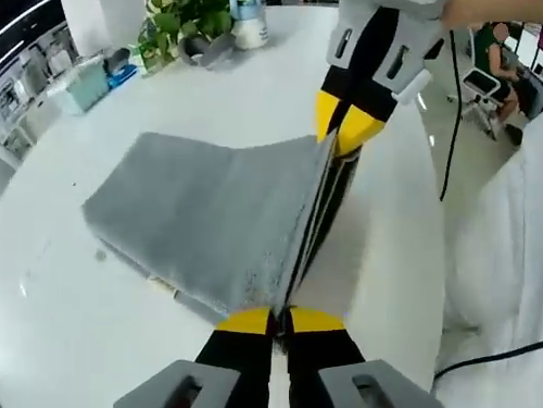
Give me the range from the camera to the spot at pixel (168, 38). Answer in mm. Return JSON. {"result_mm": 459}
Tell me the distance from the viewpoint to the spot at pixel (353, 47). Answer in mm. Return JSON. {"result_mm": 131}
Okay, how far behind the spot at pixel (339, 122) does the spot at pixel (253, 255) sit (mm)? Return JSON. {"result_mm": 37}
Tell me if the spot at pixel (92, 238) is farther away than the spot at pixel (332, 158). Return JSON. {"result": true}
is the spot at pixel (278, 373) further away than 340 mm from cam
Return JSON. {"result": false}
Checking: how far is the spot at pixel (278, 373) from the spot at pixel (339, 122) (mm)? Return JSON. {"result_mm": 213}
